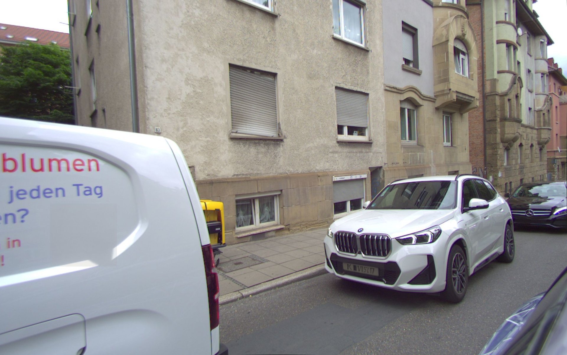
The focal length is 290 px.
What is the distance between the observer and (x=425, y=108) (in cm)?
1319

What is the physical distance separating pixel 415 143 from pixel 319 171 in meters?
6.58

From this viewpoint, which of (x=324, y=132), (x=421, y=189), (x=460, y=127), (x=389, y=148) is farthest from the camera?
(x=460, y=127)

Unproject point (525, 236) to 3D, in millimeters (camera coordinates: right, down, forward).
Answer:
(6350, 1552, 7562)

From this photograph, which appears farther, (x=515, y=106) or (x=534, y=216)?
(x=515, y=106)

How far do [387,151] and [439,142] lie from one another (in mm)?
4693

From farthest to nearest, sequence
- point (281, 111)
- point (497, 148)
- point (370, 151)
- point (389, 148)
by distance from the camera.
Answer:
1. point (497, 148)
2. point (389, 148)
3. point (370, 151)
4. point (281, 111)

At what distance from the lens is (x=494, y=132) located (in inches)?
785

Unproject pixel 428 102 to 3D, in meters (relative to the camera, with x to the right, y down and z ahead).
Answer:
(6.84, -3.15, 13.45)

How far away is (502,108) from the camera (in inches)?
794

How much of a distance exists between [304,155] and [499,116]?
18.4 meters

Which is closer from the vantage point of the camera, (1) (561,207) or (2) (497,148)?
(1) (561,207)

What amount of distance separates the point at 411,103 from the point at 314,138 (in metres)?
6.65

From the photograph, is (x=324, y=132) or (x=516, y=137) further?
(x=516, y=137)

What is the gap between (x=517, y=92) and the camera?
2054 centimetres

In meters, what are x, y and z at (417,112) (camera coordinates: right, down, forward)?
(6.25, -2.68, 13.31)

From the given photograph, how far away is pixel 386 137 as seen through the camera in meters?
11.1

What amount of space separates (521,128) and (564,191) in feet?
49.6

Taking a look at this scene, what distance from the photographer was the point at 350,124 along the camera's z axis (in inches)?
391

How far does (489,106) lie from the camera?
20091 mm

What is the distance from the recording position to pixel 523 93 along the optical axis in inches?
952

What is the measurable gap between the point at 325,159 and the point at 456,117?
10718 mm

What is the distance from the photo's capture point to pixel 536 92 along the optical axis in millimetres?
27368
